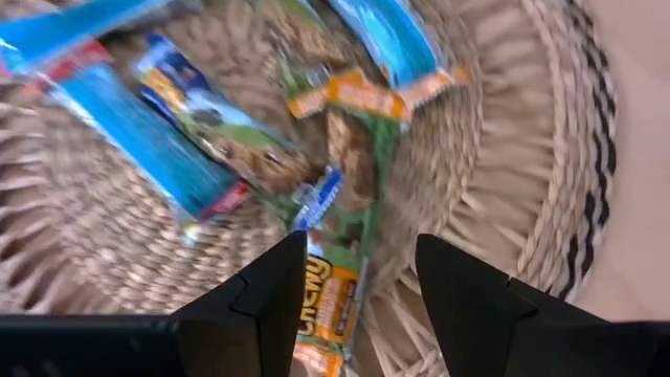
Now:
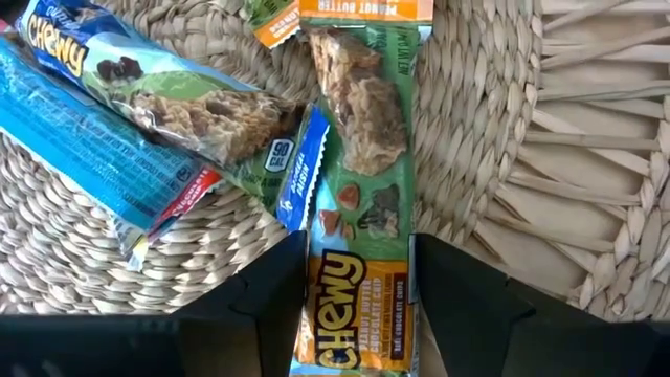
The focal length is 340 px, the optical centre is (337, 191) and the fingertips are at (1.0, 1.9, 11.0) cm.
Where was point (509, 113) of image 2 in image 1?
[447, 191]
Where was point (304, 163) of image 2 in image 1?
[316, 202]
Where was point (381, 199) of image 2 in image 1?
[351, 229]
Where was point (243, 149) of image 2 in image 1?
[282, 186]
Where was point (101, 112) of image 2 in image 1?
[177, 135]
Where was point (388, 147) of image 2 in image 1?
[364, 197]
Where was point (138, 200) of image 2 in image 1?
[195, 197]
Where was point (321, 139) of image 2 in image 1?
[333, 189]
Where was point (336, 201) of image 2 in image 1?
[322, 224]
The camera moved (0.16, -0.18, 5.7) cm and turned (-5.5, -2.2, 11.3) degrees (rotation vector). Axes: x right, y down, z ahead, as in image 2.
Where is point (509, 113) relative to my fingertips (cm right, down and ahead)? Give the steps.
Same point in image 1: (447, 191)
Lens distortion: small
Without the rotation = (447, 191) rotated by (5.5, 2.2, -11.3) degrees = (457, 135)
Shift in x = 457 - 509 = -52 px
Pixels from centre = 457 - 337 = 120 px
Depth = (focal length * move right - pixels from centre * move ahead) / shift = (340 * 0.16 - 120 * 5.7) / (-52) = (54.4 - 684) / (-52) = -629.6 / (-52) = 12.1 cm
Right of the camera = (x - centre x) * depth / focal length = (509 - 337) * 12.1 / 340 = 6.1 cm
Down from the camera = (y - centre y) * depth / focal length = (113 - 191) * 12.1 / 340 = -2.8 cm
From the fingertips = (right, down, depth) - fingertips = (6.1, -2.8, 12.1) - (1.0, 1.9, 11.0) = (5.1, -4.7, 1.1) cm
Between the fingers? no
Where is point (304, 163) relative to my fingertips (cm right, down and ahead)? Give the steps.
Same point in image 1: (316, 202)
Lens distortion: small, but there's too little parallax to triangulate reliably
Depth ~ 10.3 cm
Right of the camera = (x - centre x) * depth / focal length = (304 - 337) * 10.3 / 340 = -1.0 cm
Down from the camera = (y - centre y) * depth / focal length = (163 - 191) * 10.3 / 340 = -0.8 cm
From the fingertips = (right, down, depth) - fingertips = (-1.0, -0.8, 10.3) - (1.0, 1.9, 11.0) = (-2.0, -2.7, -0.7) cm
Between the fingers? no
